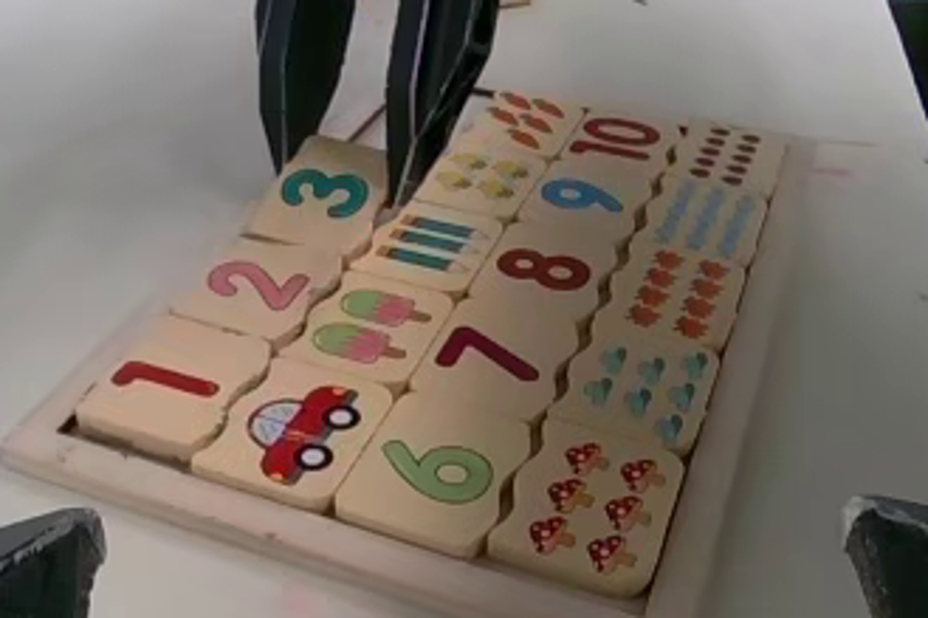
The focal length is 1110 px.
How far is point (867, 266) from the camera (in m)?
0.273
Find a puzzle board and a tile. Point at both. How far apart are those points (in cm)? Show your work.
Puzzle board: pixel (458, 399), depth ≈ 22.2 cm
Tile: pixel (424, 483), depth ≈ 20.4 cm
Offset in the image plane ≈ 1.8 cm
Depth offset = 22.2 − 20.4 = 1.8 cm
Distance = √(offset in the image plane² + depth offset²) = √(1.8² + 1.8²) = 2.5 cm
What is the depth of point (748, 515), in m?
0.206
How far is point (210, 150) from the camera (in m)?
0.311
